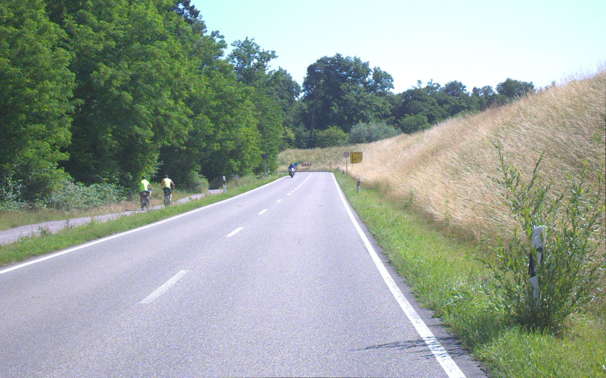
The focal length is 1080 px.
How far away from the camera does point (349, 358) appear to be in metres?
8.73

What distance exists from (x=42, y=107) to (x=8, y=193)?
3657 millimetres

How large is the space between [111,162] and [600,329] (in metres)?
45.0

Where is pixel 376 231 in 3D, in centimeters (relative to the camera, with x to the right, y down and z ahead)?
(180, 109, 2574)

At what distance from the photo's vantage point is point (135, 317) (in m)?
11.2

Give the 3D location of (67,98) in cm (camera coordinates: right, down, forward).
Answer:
(-1020, -379, 4726)

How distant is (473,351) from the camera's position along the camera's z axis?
9028mm

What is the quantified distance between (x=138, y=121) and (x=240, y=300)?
1620 inches

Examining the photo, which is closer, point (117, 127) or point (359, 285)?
point (359, 285)

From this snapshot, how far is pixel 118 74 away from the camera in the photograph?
50692mm

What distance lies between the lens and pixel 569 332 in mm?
9012

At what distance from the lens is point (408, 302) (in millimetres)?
12448

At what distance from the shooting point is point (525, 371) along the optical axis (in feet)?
24.2

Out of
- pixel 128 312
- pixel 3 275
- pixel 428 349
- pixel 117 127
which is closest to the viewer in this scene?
pixel 428 349

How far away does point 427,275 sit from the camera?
14.2 metres

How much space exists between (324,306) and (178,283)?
3089 millimetres

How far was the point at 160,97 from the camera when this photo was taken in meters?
54.3

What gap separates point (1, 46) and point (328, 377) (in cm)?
3907

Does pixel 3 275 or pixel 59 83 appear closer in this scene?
pixel 3 275

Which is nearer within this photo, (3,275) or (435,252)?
(3,275)

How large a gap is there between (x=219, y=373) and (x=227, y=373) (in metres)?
0.06

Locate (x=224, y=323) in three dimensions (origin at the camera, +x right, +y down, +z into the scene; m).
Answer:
(-0.75, 1.36, 10.69)

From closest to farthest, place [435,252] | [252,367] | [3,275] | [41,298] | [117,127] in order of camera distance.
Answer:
1. [252,367]
2. [41,298]
3. [3,275]
4. [435,252]
5. [117,127]
